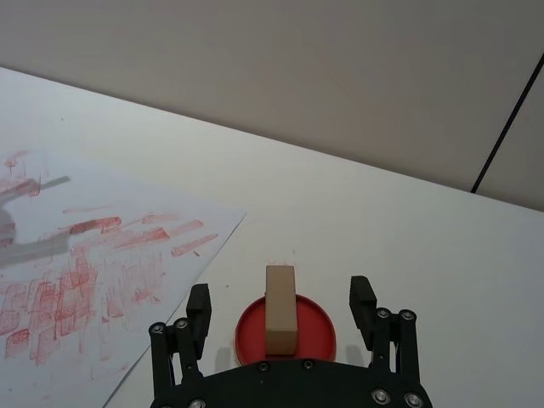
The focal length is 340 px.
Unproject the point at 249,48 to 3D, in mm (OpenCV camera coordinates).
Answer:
(-23, -176, 375)

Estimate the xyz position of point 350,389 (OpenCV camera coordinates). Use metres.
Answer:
(0.024, 0.056, 0.100)

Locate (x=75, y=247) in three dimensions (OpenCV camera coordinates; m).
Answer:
(-0.162, 0.036, 0.278)

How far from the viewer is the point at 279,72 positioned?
377mm

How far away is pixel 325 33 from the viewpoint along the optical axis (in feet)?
1.087

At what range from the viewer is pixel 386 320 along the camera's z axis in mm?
149

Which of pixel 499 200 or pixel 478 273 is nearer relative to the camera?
pixel 478 273

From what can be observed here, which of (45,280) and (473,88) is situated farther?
(473,88)

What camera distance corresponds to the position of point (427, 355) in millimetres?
222

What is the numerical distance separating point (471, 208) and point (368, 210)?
0.349 feet

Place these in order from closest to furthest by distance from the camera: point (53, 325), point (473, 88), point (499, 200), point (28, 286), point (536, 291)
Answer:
point (53, 325) → point (28, 286) → point (536, 291) → point (473, 88) → point (499, 200)

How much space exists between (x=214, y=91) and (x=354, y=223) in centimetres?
24.8

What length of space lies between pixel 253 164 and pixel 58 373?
26.1cm

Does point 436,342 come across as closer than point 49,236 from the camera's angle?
Yes

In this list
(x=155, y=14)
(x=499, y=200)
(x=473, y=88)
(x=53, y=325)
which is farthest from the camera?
(x=155, y=14)

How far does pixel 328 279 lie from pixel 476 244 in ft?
0.478

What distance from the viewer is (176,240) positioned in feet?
0.953

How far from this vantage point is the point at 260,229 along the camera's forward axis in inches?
12.11

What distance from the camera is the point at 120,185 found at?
344 millimetres

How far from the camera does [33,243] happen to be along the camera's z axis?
10.96 inches

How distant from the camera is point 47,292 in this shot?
243 millimetres

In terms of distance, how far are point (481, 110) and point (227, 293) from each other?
28.5 cm

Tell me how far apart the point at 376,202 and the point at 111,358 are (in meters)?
0.265
